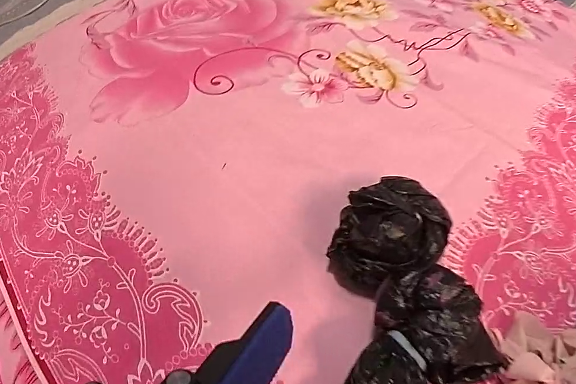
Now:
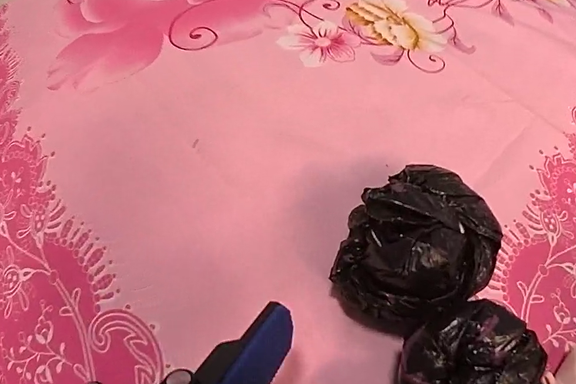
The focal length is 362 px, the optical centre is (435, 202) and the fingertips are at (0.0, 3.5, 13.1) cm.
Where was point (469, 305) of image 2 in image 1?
[423, 266]
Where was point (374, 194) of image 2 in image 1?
[355, 192]
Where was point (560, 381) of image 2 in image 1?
[509, 340]
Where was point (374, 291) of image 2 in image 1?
[356, 259]
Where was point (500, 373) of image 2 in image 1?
[445, 311]
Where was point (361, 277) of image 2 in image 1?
[347, 250]
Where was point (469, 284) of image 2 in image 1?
[425, 255]
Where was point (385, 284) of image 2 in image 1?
[363, 252]
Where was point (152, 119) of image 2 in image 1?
[188, 148]
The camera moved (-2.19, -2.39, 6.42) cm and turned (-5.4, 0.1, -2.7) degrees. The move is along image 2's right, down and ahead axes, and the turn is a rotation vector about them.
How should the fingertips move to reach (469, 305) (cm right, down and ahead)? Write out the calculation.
In image 1: (423, 266)
Lens distortion: small
Corrected for the turn = (423, 266) rotated by (5.4, -0.1, 2.7) degrees = (420, 231)
Disparity in y = 231 - 305 = -74 px
Pixels from centre = 231 - 202 = 29 px
Depth = (focal length * move down - pixels from centre * move ahead) / disparity = (362 * (-2.39) - 29 * 6.42) / (-74) = (-865.18 - 186.18) / (-74) = -1051.36 / (-74) = 14.2 cm
Right of the camera ~ 1.4 cm
Down from the camera ~ 4.2 cm
Offset = (right, down, depth) - fingertips = (1.4, 4.2, 14.2) - (0.0, 3.5, 13.1) = (1.4, 0.7, 1.1) cm
Between the fingers? maybe
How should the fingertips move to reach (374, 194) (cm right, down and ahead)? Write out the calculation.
In image 1: (355, 192)
Lens distortion: small
Corrected for the turn = (355, 192) rotated by (5.4, -0.1, 2.7) degrees = (355, 154)
Disparity in y = 154 - 194 = -40 px
Pixels from centre = 154 - 202 = -48 px
Depth = (focal length * move down - pixels from centre * move ahead) / disparity = (362 * (-2.39) - (-48) * 6.42) / (-40) = (-865.18 - (-308.16)) / (-40) = -557.02 / (-40) = 13.9 cm
Right of the camera = (x - centre x) * depth / focal length = (374 - 435) * 13.9 / 362 = -2.3 cm
Down from the camera = (y - centre y) * depth / focal length = (194 - 202) * 13.9 / 362 = -0.3 cm
Offset = (right, down, depth) - fingertips = (-2.3, -0.3, 13.9) - (0.0, 3.5, 13.1) = (-2.3, -3.8, 0.8) cm
Between the fingers? no
